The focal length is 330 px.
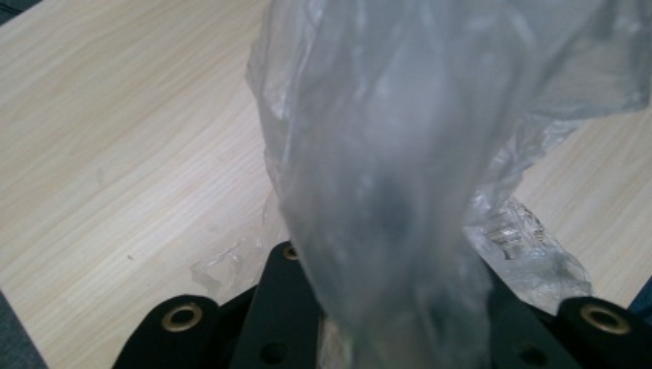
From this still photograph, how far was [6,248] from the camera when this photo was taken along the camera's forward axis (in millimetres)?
281

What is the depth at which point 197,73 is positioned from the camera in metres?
0.330

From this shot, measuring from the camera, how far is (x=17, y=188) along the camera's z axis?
296 millimetres

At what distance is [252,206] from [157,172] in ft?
0.308

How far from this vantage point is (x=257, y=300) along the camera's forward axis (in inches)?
2.56

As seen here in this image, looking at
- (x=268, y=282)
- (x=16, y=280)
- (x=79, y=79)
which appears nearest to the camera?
(x=268, y=282)

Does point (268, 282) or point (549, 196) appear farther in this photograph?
point (549, 196)

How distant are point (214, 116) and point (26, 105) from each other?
186 millimetres

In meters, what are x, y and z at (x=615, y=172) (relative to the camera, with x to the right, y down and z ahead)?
(0.257, -0.011, 0.294)

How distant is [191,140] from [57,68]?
0.168 metres

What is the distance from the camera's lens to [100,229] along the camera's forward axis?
11.17 inches

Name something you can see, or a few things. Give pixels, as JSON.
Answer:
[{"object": "film", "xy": [400, 168]}]

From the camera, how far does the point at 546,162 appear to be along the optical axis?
298mm

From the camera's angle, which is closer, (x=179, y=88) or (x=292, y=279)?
(x=292, y=279)

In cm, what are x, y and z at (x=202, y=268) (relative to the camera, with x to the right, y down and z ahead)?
(-10.1, 6.8, 27.2)

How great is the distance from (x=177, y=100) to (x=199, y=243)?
0.466ft

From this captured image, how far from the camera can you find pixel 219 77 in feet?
1.076

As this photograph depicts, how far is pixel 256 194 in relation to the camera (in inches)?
11.44
